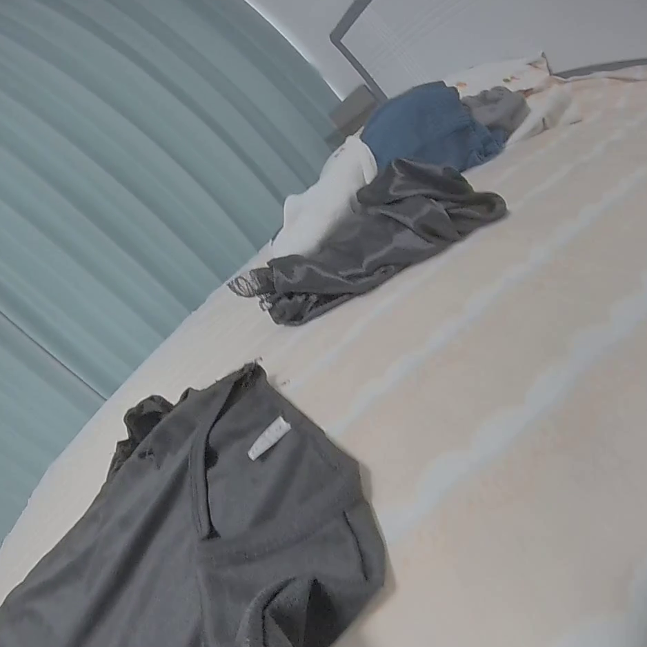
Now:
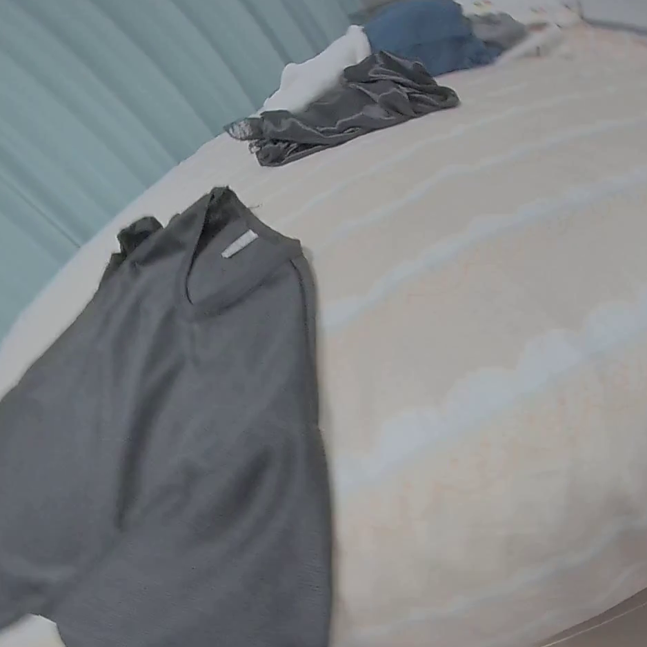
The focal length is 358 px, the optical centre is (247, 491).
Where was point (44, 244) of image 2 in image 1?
[66, 394]
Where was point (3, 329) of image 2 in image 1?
[31, 475]
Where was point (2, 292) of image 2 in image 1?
[28, 439]
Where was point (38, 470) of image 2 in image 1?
out of view
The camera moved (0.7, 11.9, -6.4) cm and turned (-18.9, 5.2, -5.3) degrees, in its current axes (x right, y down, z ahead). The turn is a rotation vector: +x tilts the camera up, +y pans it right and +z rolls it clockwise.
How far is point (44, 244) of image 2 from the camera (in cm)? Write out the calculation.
Same point in image 1: (66, 394)
Lens distortion: too large to triangulate
Estimated depth ≈ 137.3 cm
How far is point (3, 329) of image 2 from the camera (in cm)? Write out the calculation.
Same point in image 1: (31, 475)
Lens distortion: too large to triangulate
Estimated depth ≈ 171.2 cm
